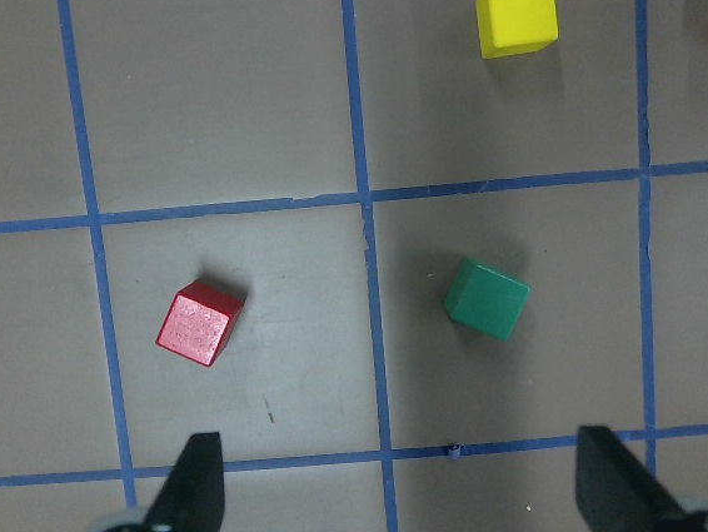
* **the red block at 203,313 offset left or right of the gripper (m; positive means left):** 0.132
* **remaining TCP advance to the red block at 203,313 (m):** 0.302
